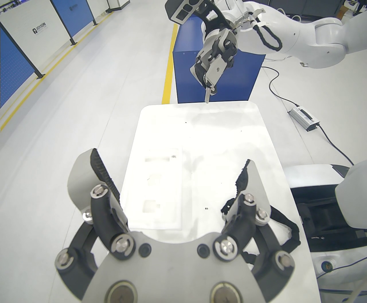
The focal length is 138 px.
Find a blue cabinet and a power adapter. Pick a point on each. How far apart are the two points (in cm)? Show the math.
Blue cabinet: pixel (219, 86), depth ≈ 70.4 cm
Power adapter: pixel (304, 118), depth ≈ 126.6 cm
Offset in the image plane ≈ 102.4 cm
Depth offset = 126.6 - 70.4 = 56.2 cm
Straight-line distance = √(offset in the image plane² + depth offset²) = √(102.4² + 56.2²) = 116.8 cm
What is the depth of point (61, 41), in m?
2.860
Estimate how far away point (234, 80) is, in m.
0.670
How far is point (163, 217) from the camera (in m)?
0.415
